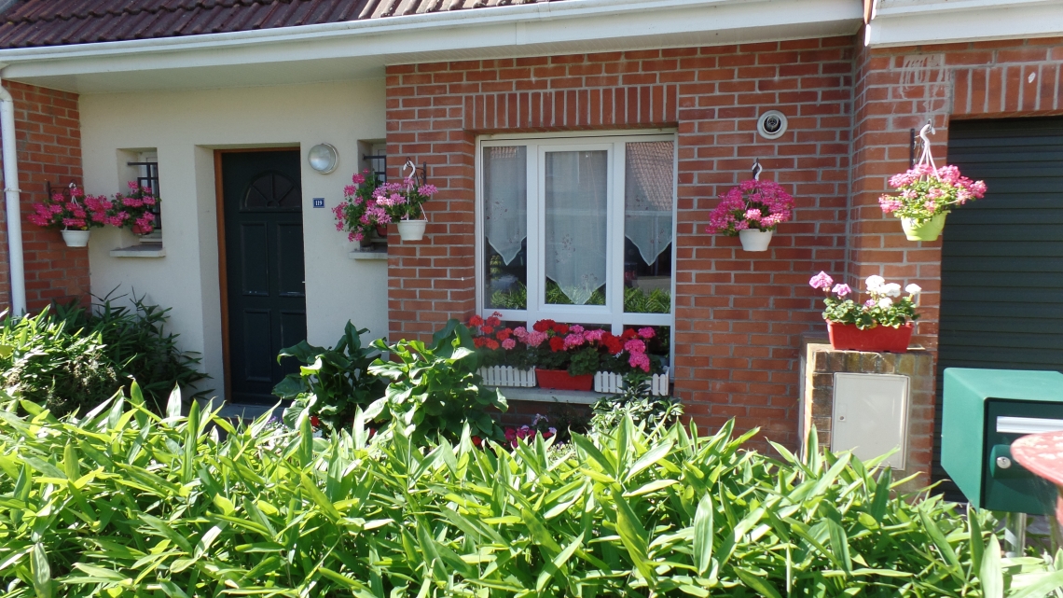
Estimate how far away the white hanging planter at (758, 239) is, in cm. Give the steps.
Endpoints: (738, 232), (773, 232)
Actual size ≈ 19.7 cm
Size in pixels = 773 - 738 = 35 px
Focal length ≈ 720 px
Distance = focal length × actual size / size in pixels = 720 × 19.7 / 35 = 405.3 cm
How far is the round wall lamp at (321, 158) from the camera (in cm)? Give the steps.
Endpoints: (323, 143), (323, 174)
Actual size ≈ 22.8 cm
Size in pixels = 174 - 143 = 31 px
Distance = focal length × actual size / size in pixels = 720 × 22.8 / 31 = 529.5 cm
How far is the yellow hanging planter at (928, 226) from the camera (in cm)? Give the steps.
Endpoints: (900, 218), (948, 212)
Actual size ≈ 23.7 cm
Size in pixels = √((948 - 900)² + (218 - 212)²) = 48 px
Distance = focal length × actual size / size in pixels = 720 × 23.7 / 48 = 355.5 cm
